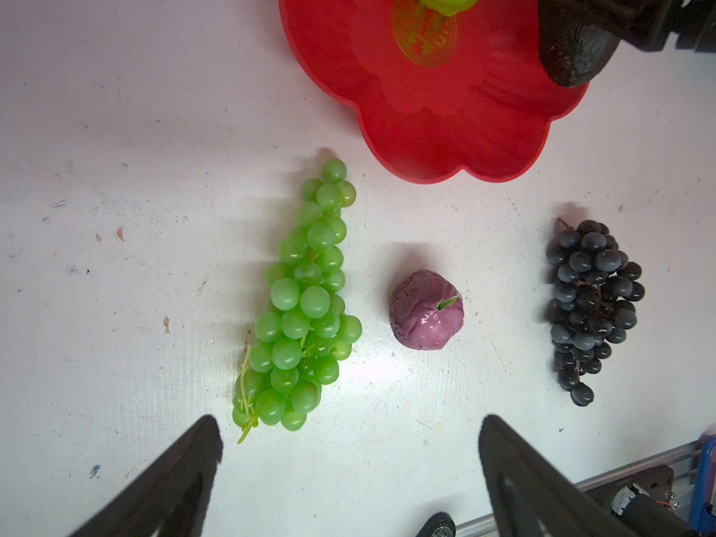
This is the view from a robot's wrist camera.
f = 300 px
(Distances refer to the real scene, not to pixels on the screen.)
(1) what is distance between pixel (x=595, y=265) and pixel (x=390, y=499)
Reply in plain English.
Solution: That's roughly 11.1 inches.
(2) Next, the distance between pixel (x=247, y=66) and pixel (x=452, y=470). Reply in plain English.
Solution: That's roughly 15.3 inches.
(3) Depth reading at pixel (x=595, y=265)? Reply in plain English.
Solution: The camera is 11.0 inches from pixel (x=595, y=265).
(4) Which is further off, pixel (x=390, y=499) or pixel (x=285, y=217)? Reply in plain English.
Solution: It would be pixel (x=390, y=499).
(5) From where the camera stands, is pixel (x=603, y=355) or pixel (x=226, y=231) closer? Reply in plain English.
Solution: Closer: pixel (x=226, y=231)
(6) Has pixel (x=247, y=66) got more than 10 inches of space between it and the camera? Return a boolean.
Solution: false
